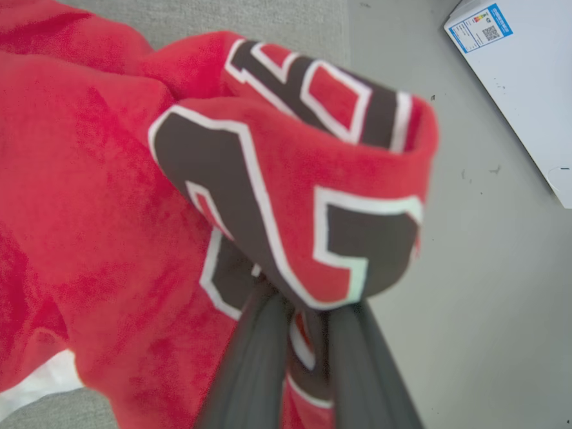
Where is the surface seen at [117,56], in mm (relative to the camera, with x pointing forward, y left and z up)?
(139, 74, 69)

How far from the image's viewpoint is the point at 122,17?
0.488ft

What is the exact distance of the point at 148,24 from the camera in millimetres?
154

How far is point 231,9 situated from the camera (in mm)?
170

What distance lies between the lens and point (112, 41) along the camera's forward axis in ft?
0.451

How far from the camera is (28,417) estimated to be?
14.8cm

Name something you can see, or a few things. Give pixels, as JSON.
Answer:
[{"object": "pale floor", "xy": [470, 306]}, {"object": "white washing machine", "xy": [567, 80]}]

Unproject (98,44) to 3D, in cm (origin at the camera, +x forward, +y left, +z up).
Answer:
(13.6, 8.0, 7.3)

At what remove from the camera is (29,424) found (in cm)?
14.8

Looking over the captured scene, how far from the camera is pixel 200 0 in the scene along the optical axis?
163 mm

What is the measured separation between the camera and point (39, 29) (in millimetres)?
130
